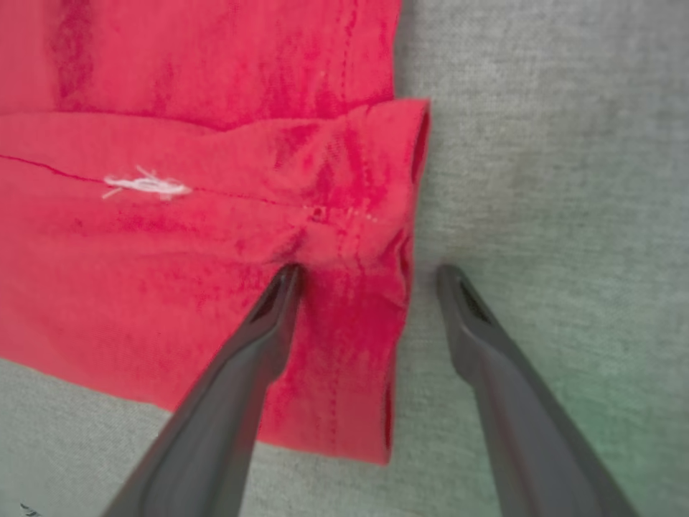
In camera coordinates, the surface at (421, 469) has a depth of 9.9 cm.
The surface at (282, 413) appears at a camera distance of 11.2 cm.
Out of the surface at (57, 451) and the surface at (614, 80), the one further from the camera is the surface at (57, 451).
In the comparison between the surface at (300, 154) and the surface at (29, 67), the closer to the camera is the surface at (300, 154).
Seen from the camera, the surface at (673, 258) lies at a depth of 7.2 cm.
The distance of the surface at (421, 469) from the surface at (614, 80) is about 11.0 cm.
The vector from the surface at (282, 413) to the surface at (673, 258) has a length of 11.1 cm.
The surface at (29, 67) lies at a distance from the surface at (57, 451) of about 15.9 cm.
